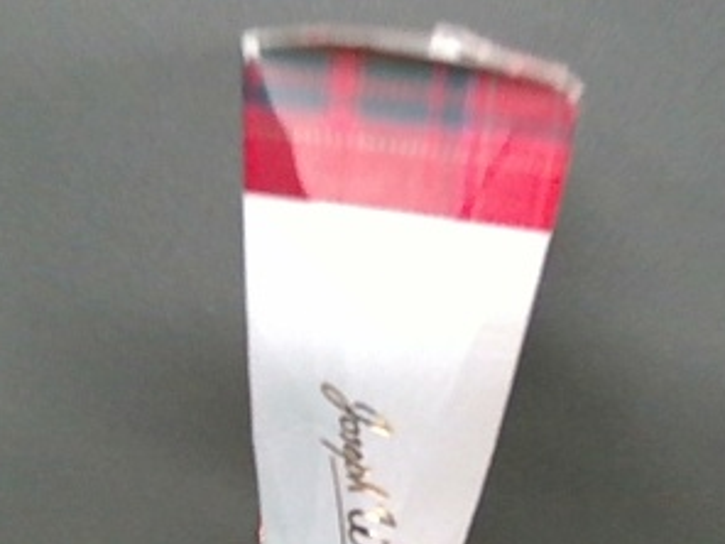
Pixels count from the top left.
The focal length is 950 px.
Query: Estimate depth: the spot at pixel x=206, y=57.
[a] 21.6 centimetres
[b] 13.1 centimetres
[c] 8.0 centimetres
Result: a
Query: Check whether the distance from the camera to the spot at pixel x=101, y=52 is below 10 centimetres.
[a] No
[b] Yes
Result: a
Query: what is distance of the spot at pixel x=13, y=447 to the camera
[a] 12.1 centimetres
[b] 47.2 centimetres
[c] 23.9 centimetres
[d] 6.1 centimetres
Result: c
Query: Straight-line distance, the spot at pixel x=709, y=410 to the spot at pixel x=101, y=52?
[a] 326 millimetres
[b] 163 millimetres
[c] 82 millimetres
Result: b
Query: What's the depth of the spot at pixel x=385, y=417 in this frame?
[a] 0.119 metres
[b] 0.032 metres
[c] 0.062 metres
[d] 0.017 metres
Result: a
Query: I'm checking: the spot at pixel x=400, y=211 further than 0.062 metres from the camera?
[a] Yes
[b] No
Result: a
